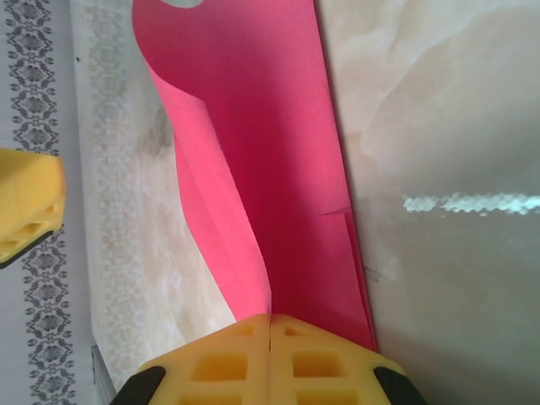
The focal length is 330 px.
Prompt: What's the range from the camera to the paper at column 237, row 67 (m)? No need to be exact. Tell me briefly.
Response: Around 0.10 metres.

Prompt: Do the fingers need to come up or go down in the wrist cam's view to aim at the paper? Answer in a sentence.
Response: Go up.

Prompt: Does the paper sit on the left-hand side of the gripper in this picture? Reply YES or NO.
Response: YES

